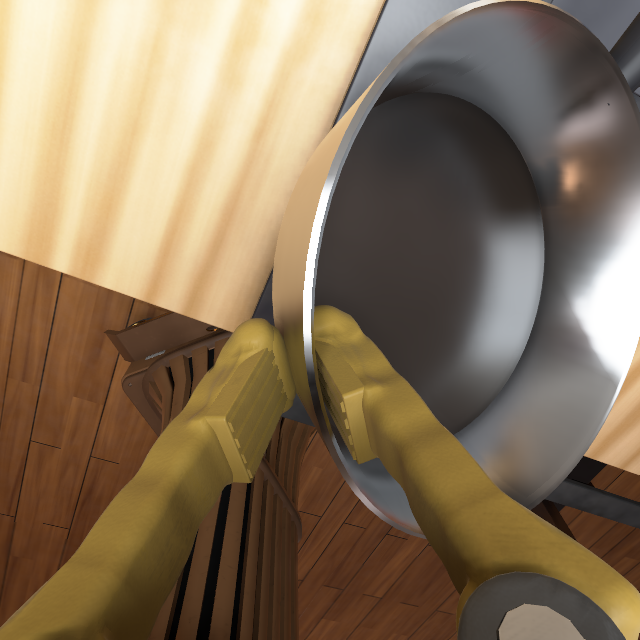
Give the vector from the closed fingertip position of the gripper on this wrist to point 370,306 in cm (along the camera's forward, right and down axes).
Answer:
(2.6, 2.6, -1.5)

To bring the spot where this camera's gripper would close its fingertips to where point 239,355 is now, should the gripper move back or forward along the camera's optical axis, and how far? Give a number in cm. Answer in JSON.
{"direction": "back", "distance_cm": 1.9}

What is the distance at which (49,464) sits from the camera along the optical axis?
138.9cm

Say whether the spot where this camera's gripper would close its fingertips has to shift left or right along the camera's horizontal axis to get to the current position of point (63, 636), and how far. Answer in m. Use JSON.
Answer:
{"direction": "left", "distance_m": 0.030}

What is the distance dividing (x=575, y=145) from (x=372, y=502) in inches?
6.40

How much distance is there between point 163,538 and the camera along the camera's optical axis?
0.081 meters

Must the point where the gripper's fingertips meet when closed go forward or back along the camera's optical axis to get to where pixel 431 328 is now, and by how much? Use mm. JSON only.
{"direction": "forward", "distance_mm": 45}

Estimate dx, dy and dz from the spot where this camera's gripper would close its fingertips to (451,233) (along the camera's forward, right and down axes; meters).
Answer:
(0.041, 0.061, -0.045)

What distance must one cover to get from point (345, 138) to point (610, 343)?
166mm

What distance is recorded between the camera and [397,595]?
182.0 centimetres

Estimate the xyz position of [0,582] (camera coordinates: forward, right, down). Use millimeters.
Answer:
(1660, -1226, 1007)

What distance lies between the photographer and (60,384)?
124.7cm

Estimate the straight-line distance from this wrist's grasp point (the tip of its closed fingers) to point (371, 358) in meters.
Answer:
0.035

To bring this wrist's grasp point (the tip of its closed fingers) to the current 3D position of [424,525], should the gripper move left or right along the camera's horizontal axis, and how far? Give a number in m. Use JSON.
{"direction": "right", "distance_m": 0.026}

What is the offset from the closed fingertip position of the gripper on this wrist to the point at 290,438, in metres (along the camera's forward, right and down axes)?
(0.750, -0.053, 0.233)

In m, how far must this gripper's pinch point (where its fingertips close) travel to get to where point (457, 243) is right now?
0.088

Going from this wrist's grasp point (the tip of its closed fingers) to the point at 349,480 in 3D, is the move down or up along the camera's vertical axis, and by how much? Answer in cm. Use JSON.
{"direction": "down", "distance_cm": 3.3}

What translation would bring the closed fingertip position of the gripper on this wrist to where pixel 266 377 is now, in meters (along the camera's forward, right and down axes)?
(-0.017, -0.008, 0.006)

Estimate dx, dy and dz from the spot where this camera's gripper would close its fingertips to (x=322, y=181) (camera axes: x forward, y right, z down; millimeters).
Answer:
(-35, 8, -42)

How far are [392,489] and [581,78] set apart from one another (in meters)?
0.159
